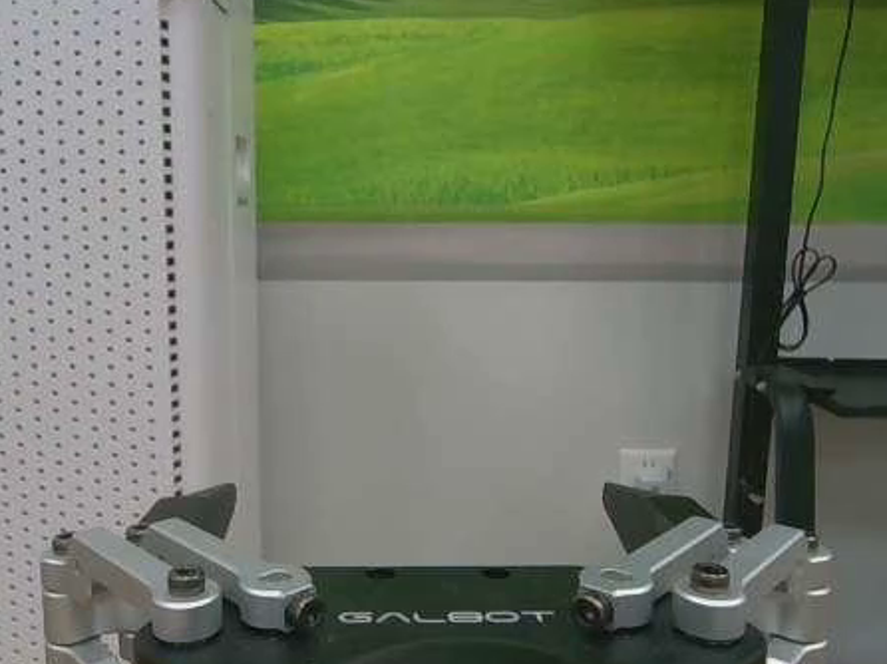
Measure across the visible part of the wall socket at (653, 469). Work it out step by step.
Physical size ≈ 8.2 cm
Edges: (621, 469), (675, 469)
Size in the image = 675 − 621 = 54 px
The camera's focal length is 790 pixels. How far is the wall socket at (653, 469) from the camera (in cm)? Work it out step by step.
Distance = focal length × physical size / size in the image = 790 × 8.2 / 54 = 120.0 cm
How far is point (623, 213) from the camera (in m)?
1.146
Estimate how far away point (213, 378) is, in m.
0.726
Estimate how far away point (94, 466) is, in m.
0.705
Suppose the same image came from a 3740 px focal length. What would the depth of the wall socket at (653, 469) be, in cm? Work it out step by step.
Distance = focal length × physical size / size in the image = 3740 × 8.2 / 54 = 567.9 cm
